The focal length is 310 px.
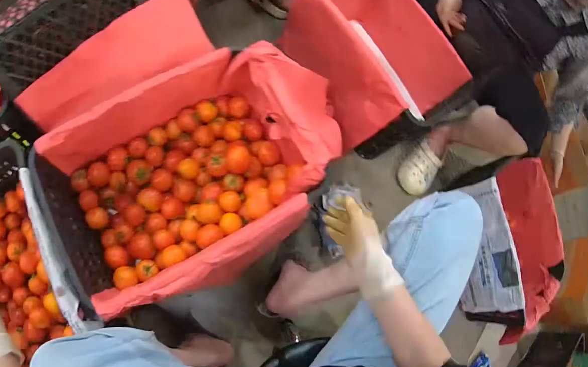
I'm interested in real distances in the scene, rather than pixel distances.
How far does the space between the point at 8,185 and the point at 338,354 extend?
0.823 metres

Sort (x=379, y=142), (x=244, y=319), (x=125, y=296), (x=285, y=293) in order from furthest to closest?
(x=379, y=142), (x=244, y=319), (x=285, y=293), (x=125, y=296)

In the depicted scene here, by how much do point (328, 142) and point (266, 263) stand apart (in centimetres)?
33.7

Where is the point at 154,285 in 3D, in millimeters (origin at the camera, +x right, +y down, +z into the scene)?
(-212, 161, 428)

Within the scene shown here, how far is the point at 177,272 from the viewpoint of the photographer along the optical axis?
445mm

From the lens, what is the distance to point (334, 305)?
778 mm

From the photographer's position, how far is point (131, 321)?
604 millimetres

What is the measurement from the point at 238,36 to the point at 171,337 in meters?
0.956

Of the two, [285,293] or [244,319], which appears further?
[244,319]

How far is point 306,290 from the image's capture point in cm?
60.6

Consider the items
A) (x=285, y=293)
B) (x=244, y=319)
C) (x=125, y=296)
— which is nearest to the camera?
(x=125, y=296)

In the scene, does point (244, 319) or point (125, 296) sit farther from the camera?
point (244, 319)

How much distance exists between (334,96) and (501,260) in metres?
0.650

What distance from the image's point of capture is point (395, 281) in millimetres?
424

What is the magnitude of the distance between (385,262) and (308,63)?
61.1 cm

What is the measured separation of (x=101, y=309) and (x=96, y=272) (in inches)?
5.71

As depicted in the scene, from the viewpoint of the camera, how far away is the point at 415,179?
86.4cm

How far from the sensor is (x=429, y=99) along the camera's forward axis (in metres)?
0.912

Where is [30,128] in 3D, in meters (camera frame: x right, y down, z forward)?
(-0.605, -0.129, 0.522)

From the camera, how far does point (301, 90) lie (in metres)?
0.619

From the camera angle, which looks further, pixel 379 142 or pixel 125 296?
pixel 379 142

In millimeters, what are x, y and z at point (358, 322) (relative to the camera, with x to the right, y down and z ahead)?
(122, 246, 510)

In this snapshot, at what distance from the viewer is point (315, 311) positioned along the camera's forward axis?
77.0 cm
